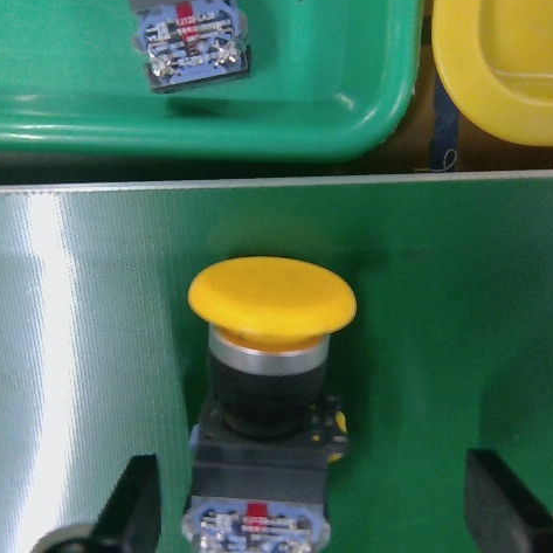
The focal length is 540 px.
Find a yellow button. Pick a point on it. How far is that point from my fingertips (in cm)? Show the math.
Where the fingertips would meet: pixel (308, 468), depth ≈ 16.0 cm
Yellow button: pixel (275, 304), depth ≈ 12.6 cm
Forward = object depth − fingertip depth = 12.6 − 16.0 = -3.4 cm
Right of the fingertips ≈ -1.0 cm
Down from the fingertips ≈ -5.0 cm
Straight-line distance = √(forward² + right² + down²) = √((-3.4)² + (-1.0)² + (-5.0)²) = 6.1 cm
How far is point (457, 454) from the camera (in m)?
0.158
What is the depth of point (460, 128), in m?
0.202
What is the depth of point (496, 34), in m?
0.193
